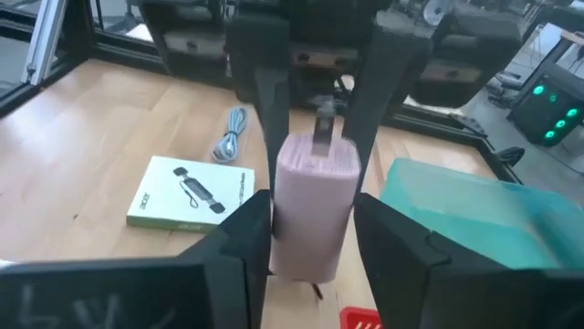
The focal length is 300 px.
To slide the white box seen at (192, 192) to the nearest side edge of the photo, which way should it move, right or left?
left
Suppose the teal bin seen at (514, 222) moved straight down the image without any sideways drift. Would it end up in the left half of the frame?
no
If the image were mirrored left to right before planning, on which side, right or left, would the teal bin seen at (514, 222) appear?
left
